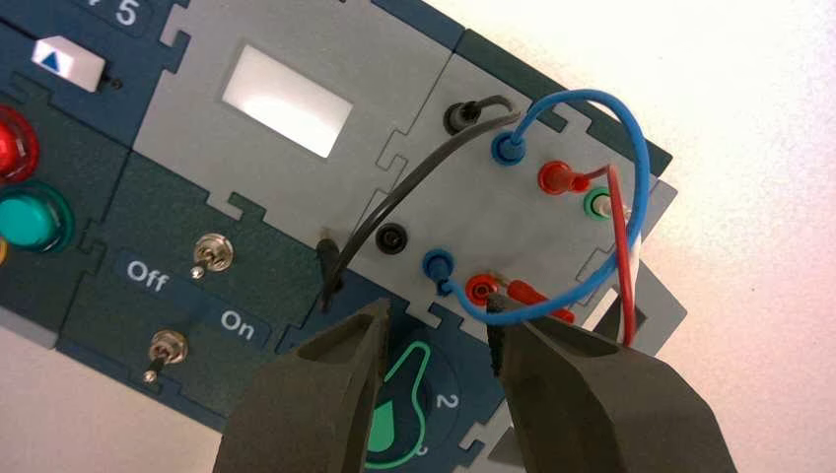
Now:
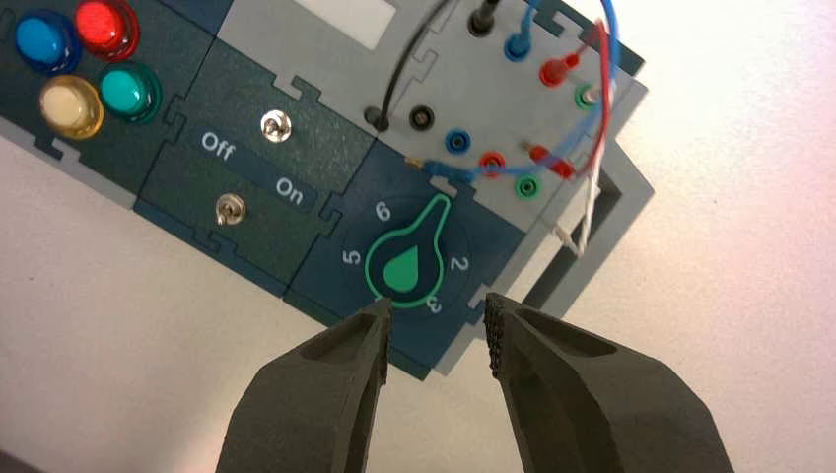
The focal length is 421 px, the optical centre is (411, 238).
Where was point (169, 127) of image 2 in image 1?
[86, 256]
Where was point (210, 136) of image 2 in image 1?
[137, 265]
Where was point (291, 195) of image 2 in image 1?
[240, 330]
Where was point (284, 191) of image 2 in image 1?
[231, 325]
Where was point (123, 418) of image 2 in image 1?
out of view
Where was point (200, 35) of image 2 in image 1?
[112, 148]
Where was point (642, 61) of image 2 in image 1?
[670, 158]
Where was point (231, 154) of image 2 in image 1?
[164, 285]
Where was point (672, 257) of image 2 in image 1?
[704, 345]
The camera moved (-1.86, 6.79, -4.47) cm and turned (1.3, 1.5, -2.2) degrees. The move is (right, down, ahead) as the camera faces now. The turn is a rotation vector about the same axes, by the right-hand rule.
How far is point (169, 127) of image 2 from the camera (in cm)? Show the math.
Same point in image 1: (86, 256)
Lens distortion: small
Without the rotation = (86, 256) rotated by (-1.3, -1.5, 2.2) degrees = (67, 253)
Shift in y = 253 − 127 = 126 px
Pixels from centre = 253 − 238 = 15 px
Depth = (focal length × move down − pixels from centre × move ahead) / shift = (421 × 6.79 − 15 × (-4.47)) / 126 = (2858.59 − (-67.05)) / 126 = 2925.64 / 126 = 23.2 cm
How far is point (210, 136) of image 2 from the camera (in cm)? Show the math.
Same point in image 1: (137, 265)
Lens distortion: small
Without the rotation = (137, 265) rotated by (-1.3, -1.5, 2.2) degrees = (120, 264)
Shift in y = 264 − 136 = 128 px
Pixels from centre = 264 − 238 = 26 px
Depth = (focal length × move down − pixels from centre × move ahead) / shift = (421 × 6.79 − 26 × (-4.47)) / 128 = (2858.59 − (-116.22)) / 128 = 2974.81 / 128 = 23.2 cm
